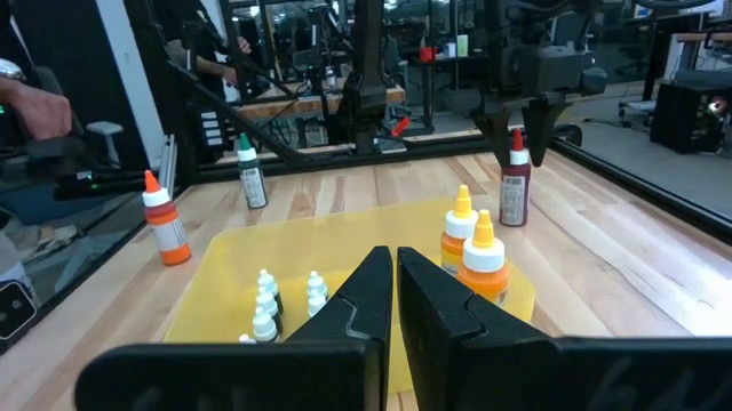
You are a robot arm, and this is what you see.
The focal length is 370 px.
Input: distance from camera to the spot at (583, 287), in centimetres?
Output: 34.9
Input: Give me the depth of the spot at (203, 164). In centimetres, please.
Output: 79.4
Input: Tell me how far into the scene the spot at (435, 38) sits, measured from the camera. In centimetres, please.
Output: 387.8
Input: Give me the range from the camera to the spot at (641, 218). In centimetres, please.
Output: 45.2
